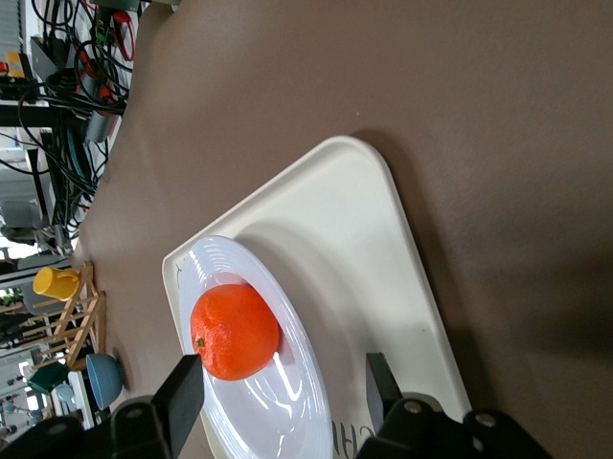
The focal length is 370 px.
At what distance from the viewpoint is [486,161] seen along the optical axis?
0.164 metres

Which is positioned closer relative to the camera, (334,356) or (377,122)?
(377,122)

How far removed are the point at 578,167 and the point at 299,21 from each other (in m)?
0.183

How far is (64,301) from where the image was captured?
98.6 cm

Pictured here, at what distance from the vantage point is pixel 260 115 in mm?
284

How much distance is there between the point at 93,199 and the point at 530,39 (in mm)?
836

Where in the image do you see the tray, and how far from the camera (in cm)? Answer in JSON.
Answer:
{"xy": [365, 239], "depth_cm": 21.9}

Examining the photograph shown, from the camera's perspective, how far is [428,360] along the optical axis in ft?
0.656

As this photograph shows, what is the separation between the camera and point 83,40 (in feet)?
1.949

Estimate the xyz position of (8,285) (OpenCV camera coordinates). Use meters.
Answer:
(-0.892, 0.162, 1.090)

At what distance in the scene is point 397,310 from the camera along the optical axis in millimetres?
210

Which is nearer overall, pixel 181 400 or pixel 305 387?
pixel 181 400

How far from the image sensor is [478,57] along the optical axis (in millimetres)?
159

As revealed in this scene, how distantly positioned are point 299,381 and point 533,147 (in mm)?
222

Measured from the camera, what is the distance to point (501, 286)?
0.168 m

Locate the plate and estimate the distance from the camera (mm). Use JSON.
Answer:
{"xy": [286, 410], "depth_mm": 302}

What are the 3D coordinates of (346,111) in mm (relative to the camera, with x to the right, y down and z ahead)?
(22, -71, 220)

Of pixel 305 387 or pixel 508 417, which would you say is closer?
pixel 508 417

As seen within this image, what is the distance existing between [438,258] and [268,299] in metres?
0.122
